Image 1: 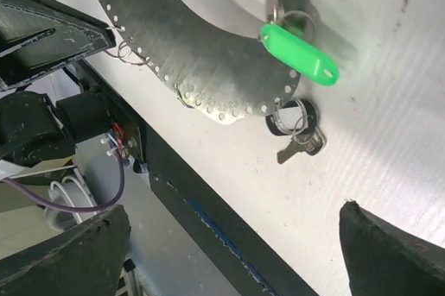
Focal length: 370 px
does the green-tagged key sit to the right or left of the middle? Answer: right
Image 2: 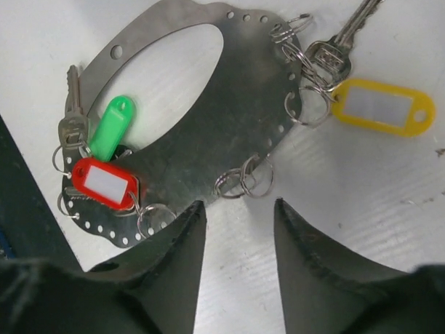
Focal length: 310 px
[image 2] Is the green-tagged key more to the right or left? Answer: left
